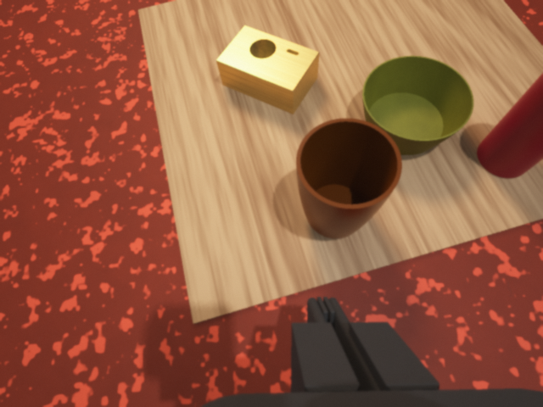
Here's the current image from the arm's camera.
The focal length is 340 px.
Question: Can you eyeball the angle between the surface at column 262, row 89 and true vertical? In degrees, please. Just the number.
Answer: 0

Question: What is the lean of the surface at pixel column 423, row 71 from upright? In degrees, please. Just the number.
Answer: 14

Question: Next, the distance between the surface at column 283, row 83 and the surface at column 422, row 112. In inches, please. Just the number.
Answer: 4.5

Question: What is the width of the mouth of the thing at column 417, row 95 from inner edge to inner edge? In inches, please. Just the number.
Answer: 2.9

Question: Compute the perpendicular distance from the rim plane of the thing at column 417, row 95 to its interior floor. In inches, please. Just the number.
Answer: 1.2

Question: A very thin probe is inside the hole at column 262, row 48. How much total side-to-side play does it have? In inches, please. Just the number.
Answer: 0.9

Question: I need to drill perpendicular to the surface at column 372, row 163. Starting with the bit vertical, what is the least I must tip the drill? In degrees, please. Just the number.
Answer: 86

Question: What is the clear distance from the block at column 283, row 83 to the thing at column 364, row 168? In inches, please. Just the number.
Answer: 2.6

